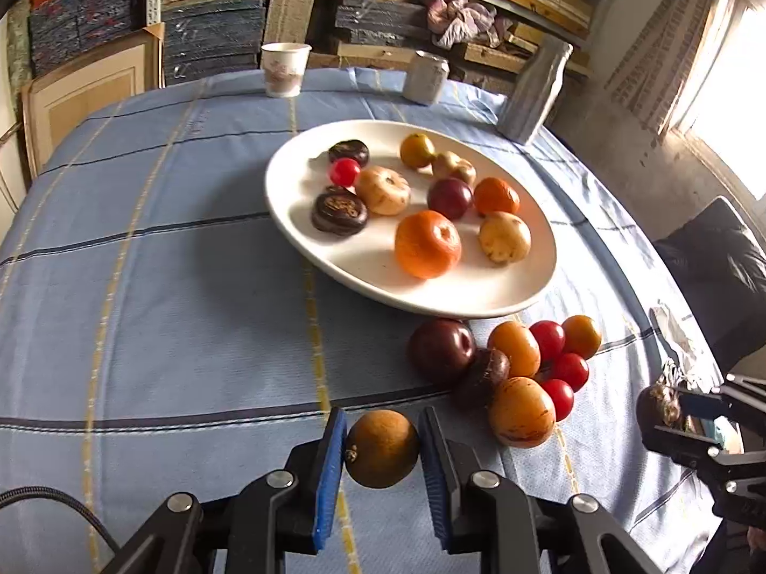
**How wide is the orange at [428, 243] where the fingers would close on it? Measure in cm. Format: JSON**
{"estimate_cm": 4.6}

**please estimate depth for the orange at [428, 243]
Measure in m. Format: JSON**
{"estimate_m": 0.204}

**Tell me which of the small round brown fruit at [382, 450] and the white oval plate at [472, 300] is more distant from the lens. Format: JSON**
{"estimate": "white oval plate"}

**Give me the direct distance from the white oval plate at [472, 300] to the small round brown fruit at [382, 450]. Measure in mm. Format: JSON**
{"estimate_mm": 158}

